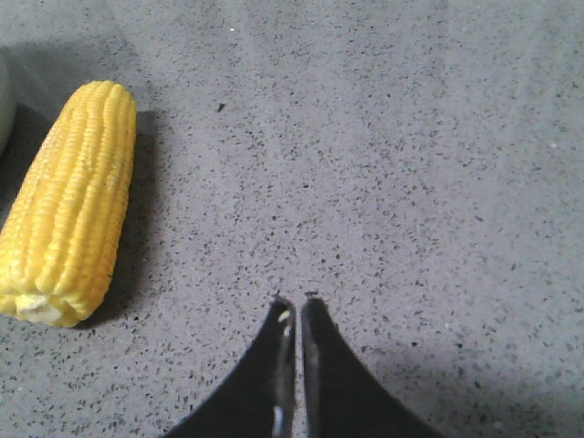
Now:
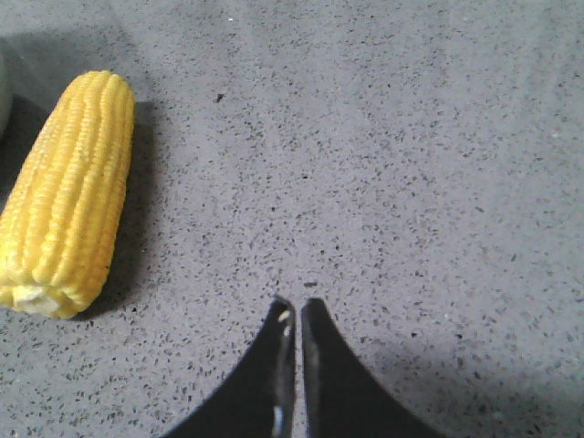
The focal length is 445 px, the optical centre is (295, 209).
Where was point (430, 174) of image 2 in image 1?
[429, 184]
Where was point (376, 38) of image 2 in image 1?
[376, 49]
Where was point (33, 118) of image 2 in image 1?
[36, 127]
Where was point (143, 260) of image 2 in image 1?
[145, 269]
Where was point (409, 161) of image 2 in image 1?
[409, 171]
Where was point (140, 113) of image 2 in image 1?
[142, 122]
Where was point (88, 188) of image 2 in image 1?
[90, 197]
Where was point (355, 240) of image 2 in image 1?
[356, 249]
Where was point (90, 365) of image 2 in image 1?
[92, 374]
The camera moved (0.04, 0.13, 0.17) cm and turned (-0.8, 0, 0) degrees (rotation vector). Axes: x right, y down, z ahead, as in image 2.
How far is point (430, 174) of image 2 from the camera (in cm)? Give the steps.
Match in image 1: (429, 184)
Lens distortion: small
With the camera's turn undone = (429, 184) rotated by (0.8, 0, 0) degrees = (429, 178)
Parallax in y = 178 - 174 = 4 px, too small to triangulate
Depth: about 23.7 cm
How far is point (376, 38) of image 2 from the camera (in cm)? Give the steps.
Match in image 1: (376, 49)
Lens distortion: small
With the camera's turn undone = (376, 49) rotated by (0.8, 0, 0) degrees = (376, 42)
Parallax in y = 42 - 38 = 4 px, too small to triangulate
Depth: about 31.8 cm
